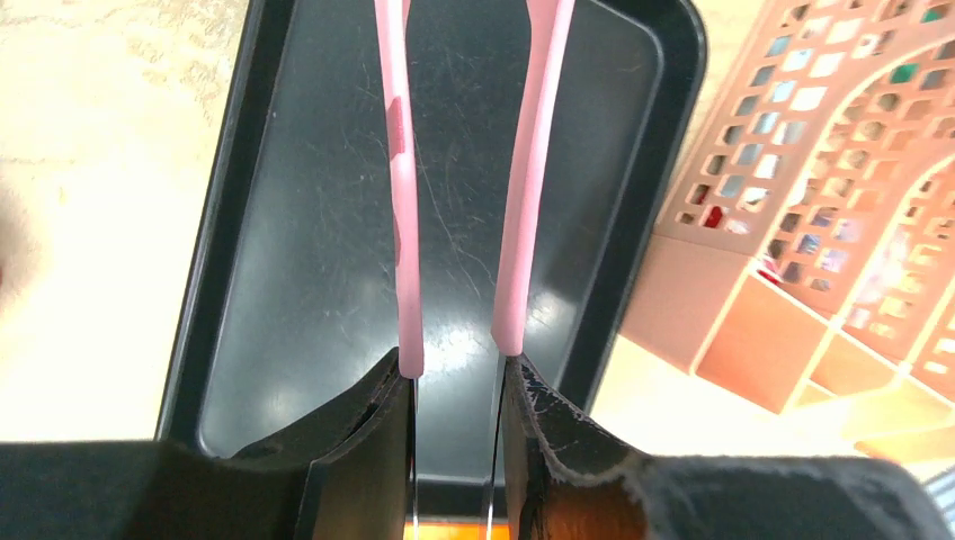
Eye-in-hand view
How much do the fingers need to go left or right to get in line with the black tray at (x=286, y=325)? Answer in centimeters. 10.1 cm to the left
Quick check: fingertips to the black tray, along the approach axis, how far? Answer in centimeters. roughly 7.7 cm
